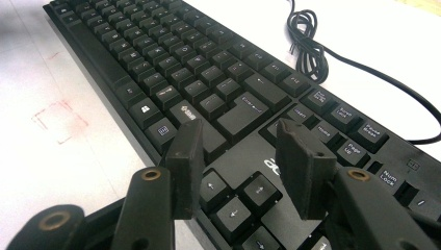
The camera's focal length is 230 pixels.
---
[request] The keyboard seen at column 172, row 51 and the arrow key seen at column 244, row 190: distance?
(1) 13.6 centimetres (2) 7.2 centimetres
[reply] 1
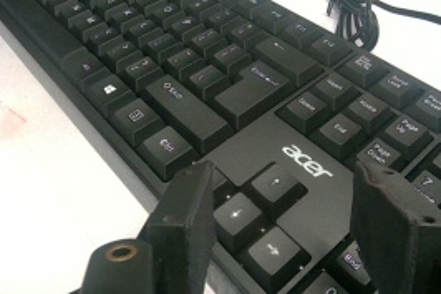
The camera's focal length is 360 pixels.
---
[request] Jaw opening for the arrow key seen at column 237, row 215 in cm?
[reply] 1.7 centimetres
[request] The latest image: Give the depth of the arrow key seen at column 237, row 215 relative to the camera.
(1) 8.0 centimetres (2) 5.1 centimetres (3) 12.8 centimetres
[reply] 3
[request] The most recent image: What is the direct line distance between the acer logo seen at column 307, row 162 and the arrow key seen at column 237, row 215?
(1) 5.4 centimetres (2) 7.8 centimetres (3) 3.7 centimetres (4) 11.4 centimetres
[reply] 3
